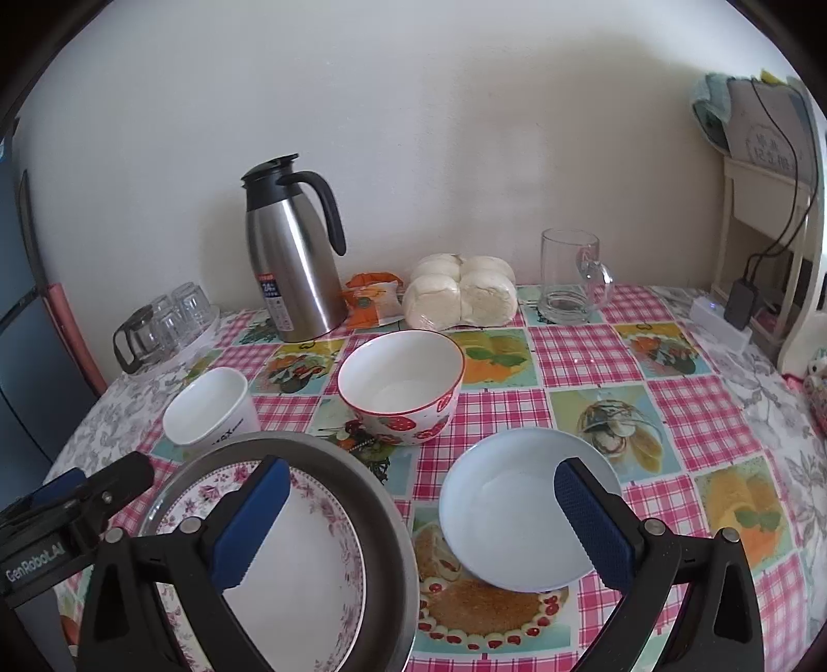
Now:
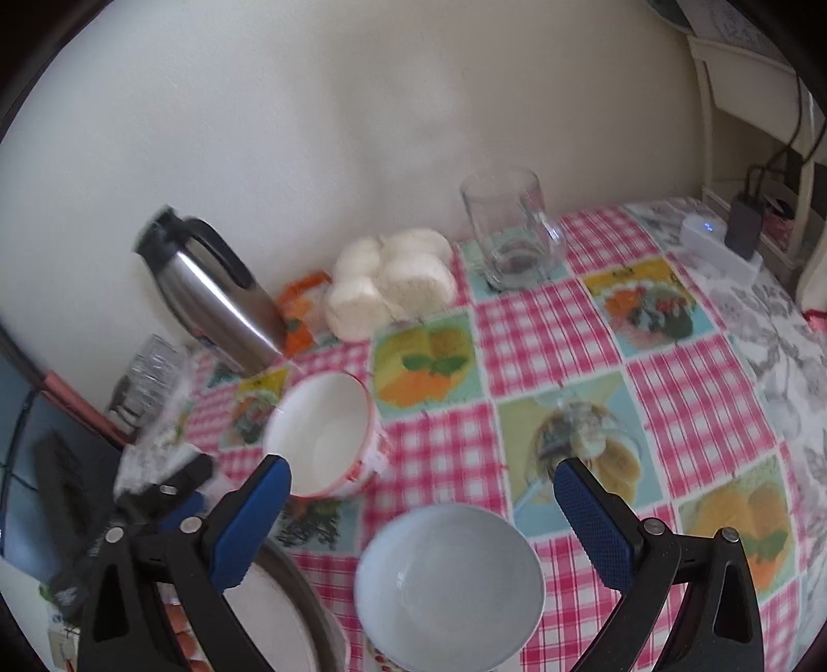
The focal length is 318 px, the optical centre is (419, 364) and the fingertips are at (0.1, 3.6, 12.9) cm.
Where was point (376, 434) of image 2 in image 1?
[458, 386]
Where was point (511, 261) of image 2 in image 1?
[560, 303]
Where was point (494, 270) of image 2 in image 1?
[546, 306]
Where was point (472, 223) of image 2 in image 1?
[541, 263]
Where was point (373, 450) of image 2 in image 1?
[452, 400]
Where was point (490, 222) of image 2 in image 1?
[558, 264]
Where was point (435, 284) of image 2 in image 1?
[508, 298]
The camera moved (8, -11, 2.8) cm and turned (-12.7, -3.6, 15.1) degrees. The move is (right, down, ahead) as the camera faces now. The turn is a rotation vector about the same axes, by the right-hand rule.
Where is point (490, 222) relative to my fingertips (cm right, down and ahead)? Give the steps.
In image 1: (558, 264)
Lens distortion: too large to triangulate
Estimated depth ≈ 28.6 cm
Right of the camera ≈ 7.0 cm
Down from the camera ≈ -14.0 cm
Offset = (right, down, depth) - fingertips = (7.0, -14.0, 28.6) - (0.1, 3.6, 12.9) = (6.9, -17.6, 15.7) cm
If I closed now, would that point be between the fingertips? no
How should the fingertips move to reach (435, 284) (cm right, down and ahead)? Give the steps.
In image 1: (508, 298)
Lens distortion: small
Corrected for the turn = (508, 298) rotated by (12.7, 3.6, -15.1) degrees = (506, 191)
Shift in y = 191 - 284 = -93 px
Pixels from centre = 191 - 364 = -173 px
Depth = (focal length × move down - pixels from centre × move ahead) / shift = (318 × (-11) - (-173) × 2.8) / (-93) = (-3498 - (-484.4)) / (-93) = -3013.6 / (-93) = 32.4 cm
Right of the camera ≈ 1.7 cm
Down from the camera ≈ -8.4 cm
Offset = (right, down, depth) - fingertips = (1.7, -8.4, 32.4) - (0.1, 3.6, 12.9) = (1.6, -12.0, 19.5) cm
If I closed now, would that point be between the fingertips? no
